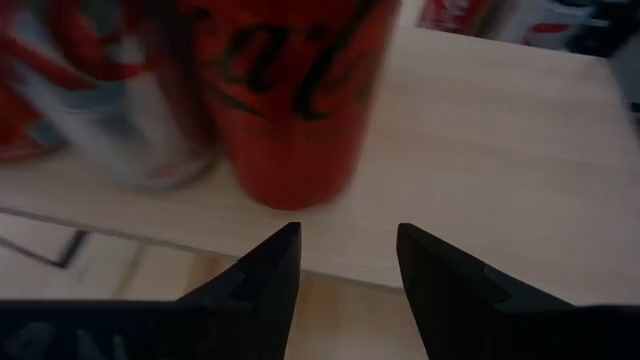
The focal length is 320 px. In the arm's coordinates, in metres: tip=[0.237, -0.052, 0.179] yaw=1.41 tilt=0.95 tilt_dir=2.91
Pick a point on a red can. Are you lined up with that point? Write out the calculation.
Red can: at (290, 95)
Spot straight below the gripper: (335, 281)
Gap right in the image ≈ -0.022 m
Gap up in the image ≈ 0.025 m
Image right, in the arm's axes = (cos(yaw), sin(yaw)) = (cos(1.41), sin(1.41)) = (0.160, 0.987)
Image up, in the arm's axes = (-sin(yaw), cos(yaw)) = (-0.987, 0.160)
Move = gap right * image right + gap up * image up = -0.022 * (0.160, 0.987) + 0.025 * (-0.987, 0.160) = (-0.028, -0.018) m
New position = tip + move = (0.237, -0.052) + (-0.028, -0.018) = (0.209, -0.070) m
Distance to move = sqrt((-0.028)^2 + (-0.018)^2) = 0.033 m
Lined up (within 0.02 m)? 0.033 >= 0.02, so no
